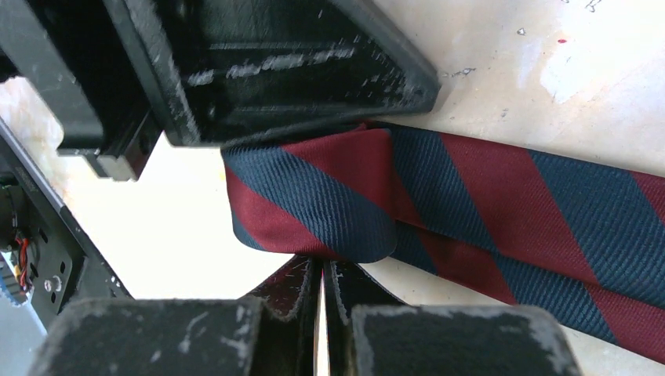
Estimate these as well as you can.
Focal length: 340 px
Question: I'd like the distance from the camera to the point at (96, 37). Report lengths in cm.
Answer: Around 7.9 cm.

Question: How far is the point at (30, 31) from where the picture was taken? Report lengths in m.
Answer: Looks like 0.067 m.

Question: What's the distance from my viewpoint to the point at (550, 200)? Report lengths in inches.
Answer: 3.9 in from the camera.

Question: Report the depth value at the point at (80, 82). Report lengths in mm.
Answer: 76 mm.

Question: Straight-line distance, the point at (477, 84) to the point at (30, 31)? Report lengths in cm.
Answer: It comes to 12.1 cm.

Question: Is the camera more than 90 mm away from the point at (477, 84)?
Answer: yes

